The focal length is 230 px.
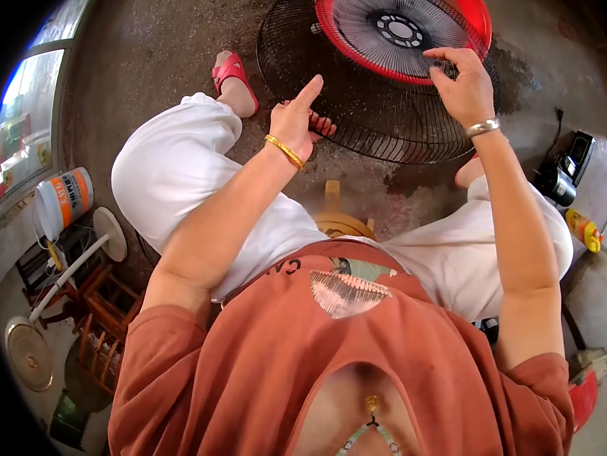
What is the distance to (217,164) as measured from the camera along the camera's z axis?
32.9 centimetres

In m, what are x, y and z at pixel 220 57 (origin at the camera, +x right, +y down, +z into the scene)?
(-0.249, -0.466, 0.491)

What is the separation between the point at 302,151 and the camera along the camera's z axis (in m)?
0.286

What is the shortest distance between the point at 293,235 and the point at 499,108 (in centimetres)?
77.1

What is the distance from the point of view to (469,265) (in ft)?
0.958

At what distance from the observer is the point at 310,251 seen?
0.355 metres

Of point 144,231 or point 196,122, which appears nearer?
point 144,231

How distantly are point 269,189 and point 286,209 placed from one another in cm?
13.5

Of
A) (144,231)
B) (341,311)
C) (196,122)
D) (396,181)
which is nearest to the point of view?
(341,311)

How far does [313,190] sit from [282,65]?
0.394 meters

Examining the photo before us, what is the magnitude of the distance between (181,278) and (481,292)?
0.421 m

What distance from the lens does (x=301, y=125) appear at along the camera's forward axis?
27.0 cm

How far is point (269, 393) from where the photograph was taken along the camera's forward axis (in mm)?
137

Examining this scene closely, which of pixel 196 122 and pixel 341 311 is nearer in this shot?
pixel 341 311

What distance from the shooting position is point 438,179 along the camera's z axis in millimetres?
618

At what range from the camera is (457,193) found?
62.6 centimetres

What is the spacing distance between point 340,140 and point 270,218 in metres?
0.392

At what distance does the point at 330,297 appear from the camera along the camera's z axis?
0.216 meters

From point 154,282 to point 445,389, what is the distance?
315mm

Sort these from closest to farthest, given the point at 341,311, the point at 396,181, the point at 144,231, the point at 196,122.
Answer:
the point at 341,311 < the point at 144,231 < the point at 196,122 < the point at 396,181

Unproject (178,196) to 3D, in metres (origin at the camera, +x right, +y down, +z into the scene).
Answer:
(-0.161, -0.040, 0.266)

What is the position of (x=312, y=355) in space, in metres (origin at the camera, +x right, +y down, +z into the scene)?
(0.004, 0.103, 0.169)
